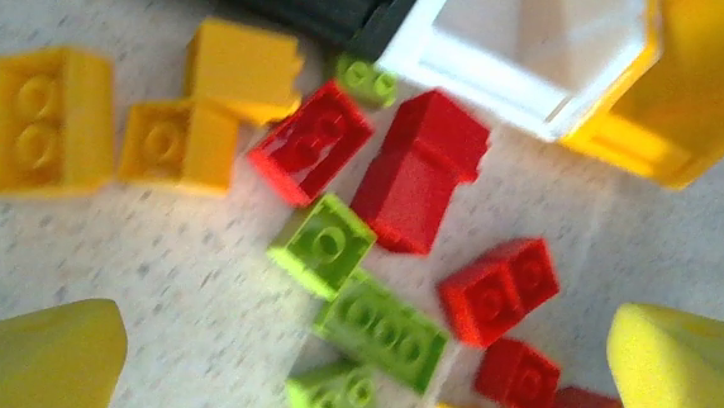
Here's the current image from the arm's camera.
Which one is closer to the fingertips here, the lime-green brick @ 367,84 or the green brick @ 325,238?
Answer: The green brick, it's closer.
How far off is the yellow brick @ 52,93 from the hand's fingertips in millimeters?
Answer: 132 mm.
